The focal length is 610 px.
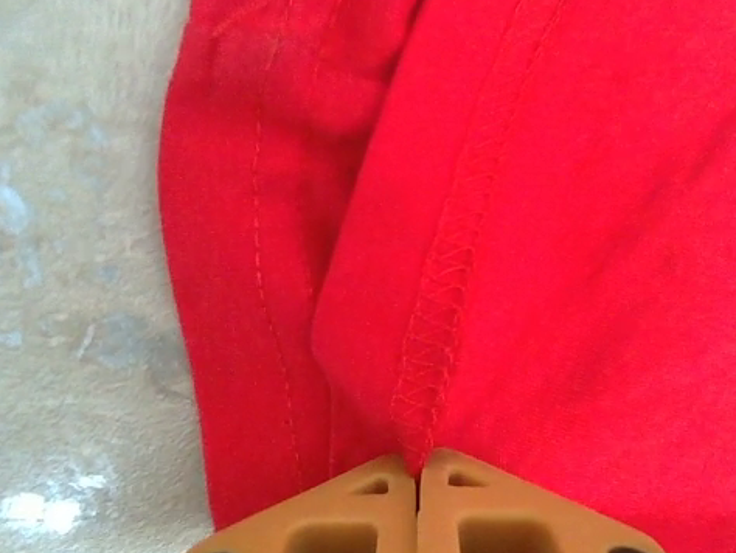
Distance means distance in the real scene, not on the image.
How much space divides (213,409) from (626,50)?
8.6cm

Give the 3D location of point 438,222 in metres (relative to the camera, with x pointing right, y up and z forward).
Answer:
(0.010, 0.008, 0.086)

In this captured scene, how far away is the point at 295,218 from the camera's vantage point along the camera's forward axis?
88 mm

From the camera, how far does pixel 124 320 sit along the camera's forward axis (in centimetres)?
9.0

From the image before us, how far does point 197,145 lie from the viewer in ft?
0.28

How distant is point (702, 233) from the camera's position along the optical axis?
0.10m

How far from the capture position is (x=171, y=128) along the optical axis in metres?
0.08

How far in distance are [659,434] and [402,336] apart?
0.05 m

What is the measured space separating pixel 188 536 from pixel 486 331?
5.7 cm

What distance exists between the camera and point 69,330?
3.52 inches

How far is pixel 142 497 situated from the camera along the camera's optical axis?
0.314 feet

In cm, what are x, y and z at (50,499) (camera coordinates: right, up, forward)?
(-4.7, -3.3, 9.4)

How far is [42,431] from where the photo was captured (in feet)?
0.30

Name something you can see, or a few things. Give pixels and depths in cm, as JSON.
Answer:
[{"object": "t-shirt", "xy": [440, 311], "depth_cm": 8.7}]
